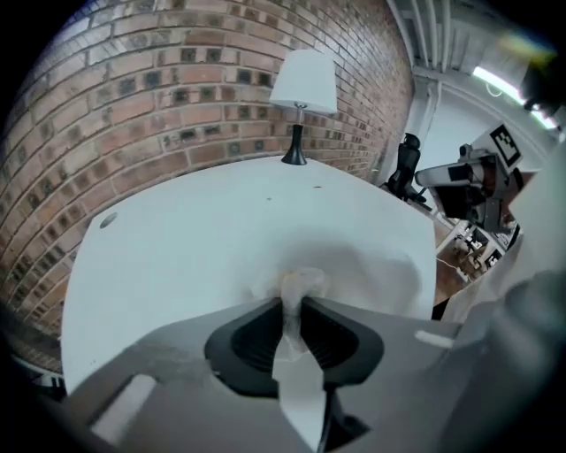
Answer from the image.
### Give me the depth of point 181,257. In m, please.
0.145 m

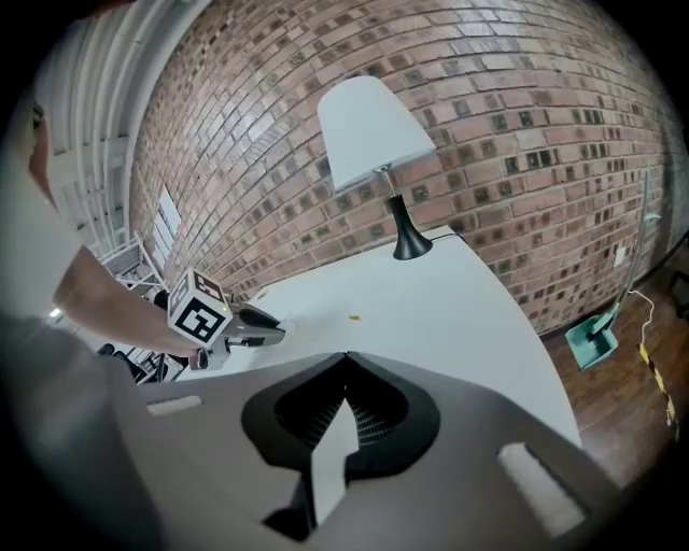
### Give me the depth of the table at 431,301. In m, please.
0.213 m

